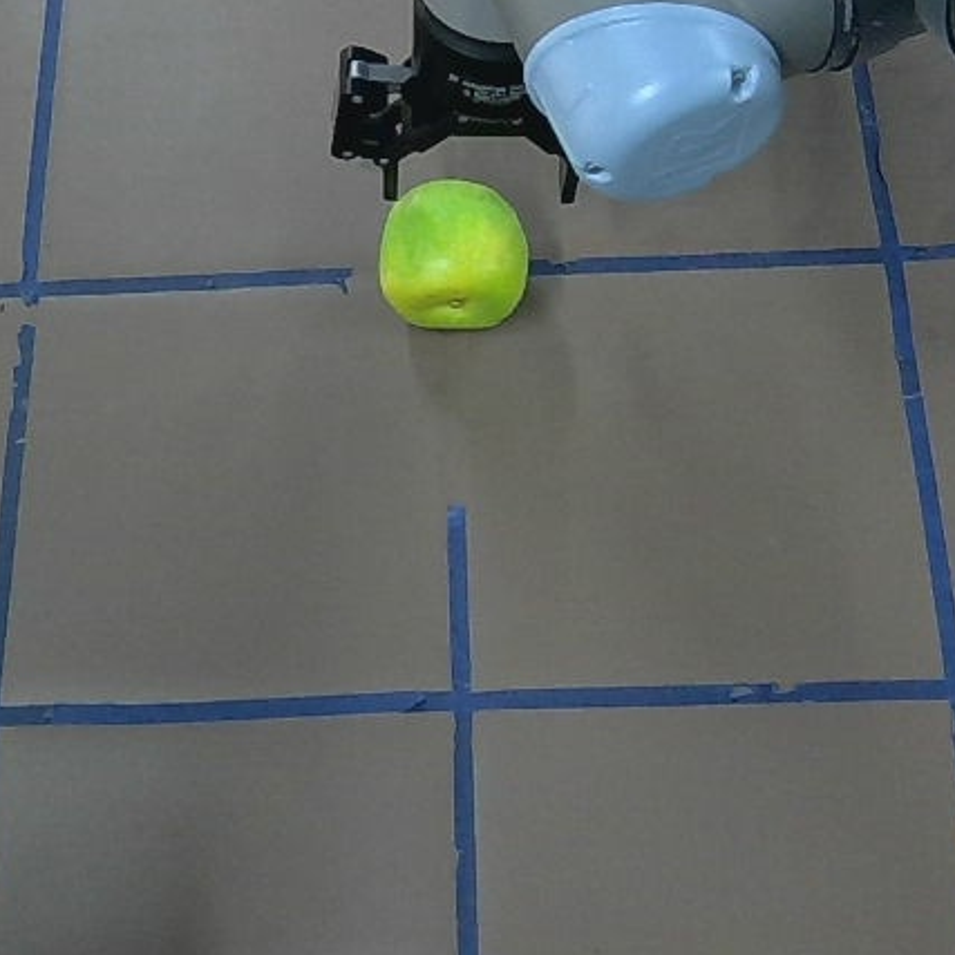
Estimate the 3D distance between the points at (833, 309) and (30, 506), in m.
0.451
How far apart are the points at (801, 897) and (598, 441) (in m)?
0.243
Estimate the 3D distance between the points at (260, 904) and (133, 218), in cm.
38.4
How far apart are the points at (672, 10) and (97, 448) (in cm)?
47.3
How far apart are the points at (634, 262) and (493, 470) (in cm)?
14.6
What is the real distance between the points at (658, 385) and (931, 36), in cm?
35.5
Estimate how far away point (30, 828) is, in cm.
77.1
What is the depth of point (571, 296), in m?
0.874
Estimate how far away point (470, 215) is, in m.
0.812
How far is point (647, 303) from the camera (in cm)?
86.9
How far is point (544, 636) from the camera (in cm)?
79.7
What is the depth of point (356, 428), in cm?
84.8
